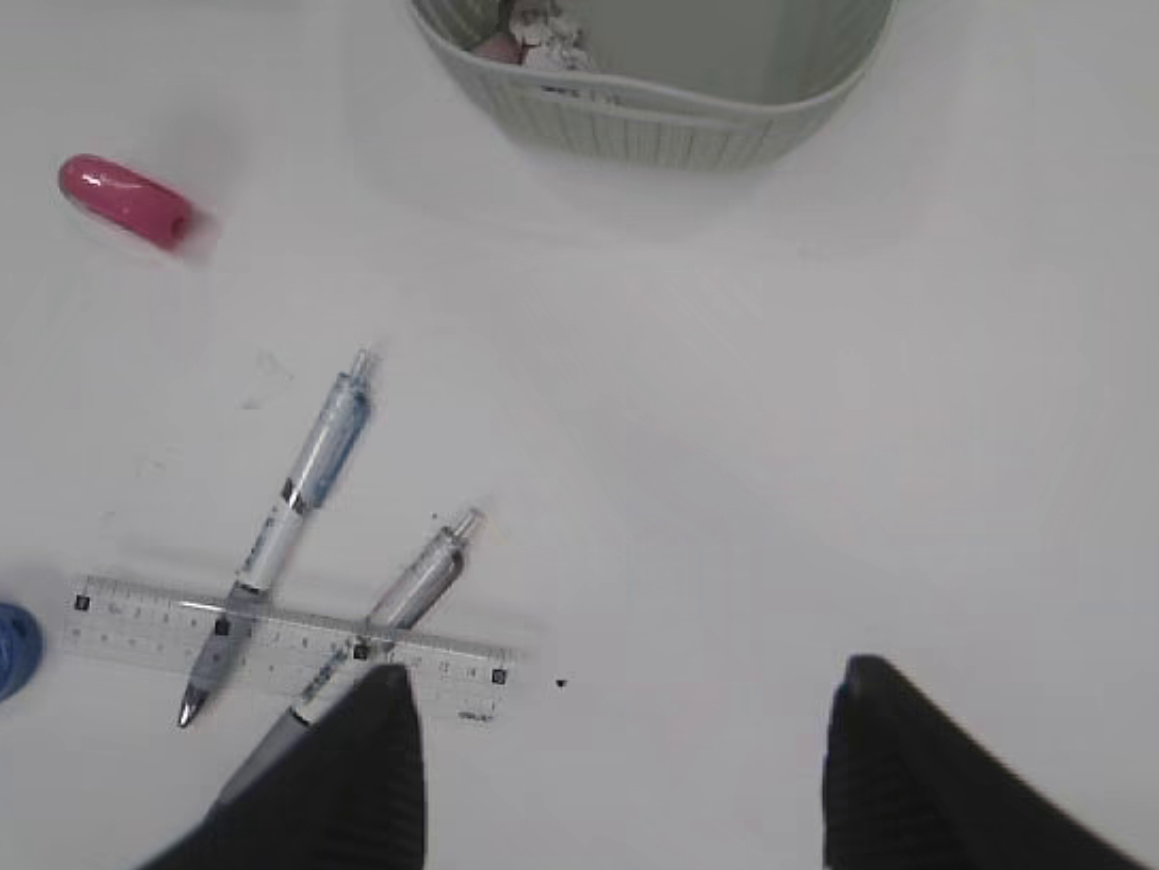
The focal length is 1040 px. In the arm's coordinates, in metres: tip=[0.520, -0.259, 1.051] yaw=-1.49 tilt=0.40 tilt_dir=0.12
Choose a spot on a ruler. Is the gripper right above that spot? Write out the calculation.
Ruler: at (131, 623)
Spot straight below the gripper: (617, 520)
Offset right in the picture ≈ -0.174 m
Offset up in the picture ≈ -0.035 m
Picture right, in the arm's axes = (cos(yaw), sin(yaw)) = (cos(-1.49), sin(-1.49)) = (0.081, -0.997)
Picture up, in the arm's axes = (-sin(yaw), cos(yaw)) = (0.997, 0.081)
Move = offset right * picture right + offset up * picture up = -0.174 * (0.081, -0.997) + (-0.035) * (0.997, 0.081) = (-0.049, 0.171) m
Target = tip + move = (0.520, -0.259) + (-0.049, 0.171) = (0.471, -0.088) m
Distance to move = sqrt((-0.049)^2 + 0.171^2) = 0.178 m
Lined up (within 0.02 m)? 0.178 >= 0.02, so no
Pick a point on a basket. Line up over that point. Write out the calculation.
Basket: at (665, 105)
Spot straight below the gripper: (617, 520)
Offset right in the picture ≈ 0.014 m
Offset up in the picture ≈ 0.129 m
Picture right, in the arm's axes = (cos(yaw), sin(yaw)) = (cos(-1.49), sin(-1.49)) = (0.081, -0.997)
Picture up, in the arm's axes = (-sin(yaw), cos(yaw)) = (0.997, 0.081)
Move = offset right * picture right + offset up * picture up = 0.014 * (0.081, -0.997) + 0.129 * (0.997, 0.081) = (0.130, -0.004) m
Target = tip + move = (0.520, -0.259) + (0.130, -0.004) = (0.650, -0.263) m
Distance to move = sqrt(0.130^2 + (-0.004)^2) = 0.130 m
Lined up before the move (within 0.02 m)? 0.130 >= 0.02, so no
